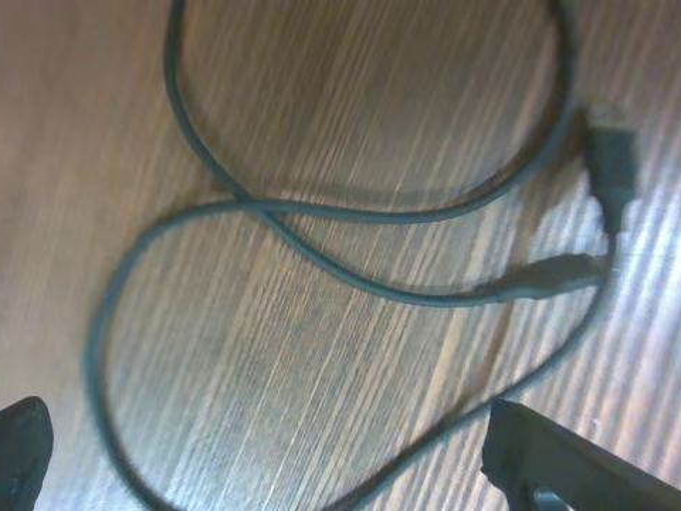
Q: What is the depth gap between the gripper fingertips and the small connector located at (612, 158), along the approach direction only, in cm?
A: around 8.5 cm
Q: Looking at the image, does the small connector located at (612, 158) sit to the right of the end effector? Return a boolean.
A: true
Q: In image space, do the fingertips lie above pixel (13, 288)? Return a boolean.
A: false
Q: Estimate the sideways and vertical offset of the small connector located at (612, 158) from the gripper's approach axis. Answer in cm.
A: right by 11.5 cm, up by 3.6 cm
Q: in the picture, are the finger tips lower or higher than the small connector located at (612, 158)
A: lower
